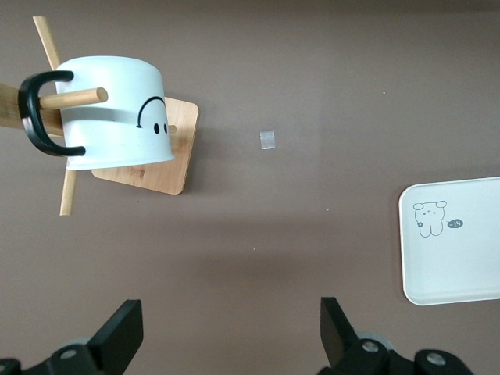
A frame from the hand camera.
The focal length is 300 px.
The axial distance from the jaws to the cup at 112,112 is 8.4 cm.
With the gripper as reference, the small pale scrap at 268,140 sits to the right.
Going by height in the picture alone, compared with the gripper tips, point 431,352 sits lower.
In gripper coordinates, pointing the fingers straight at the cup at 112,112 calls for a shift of 10.0 cm left and 11.7 cm up.
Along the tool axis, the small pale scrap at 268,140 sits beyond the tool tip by 37.6 cm.
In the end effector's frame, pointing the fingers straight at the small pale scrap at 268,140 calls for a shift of 3.7 cm right and 11.8 cm up.
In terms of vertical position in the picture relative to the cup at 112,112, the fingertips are further down.
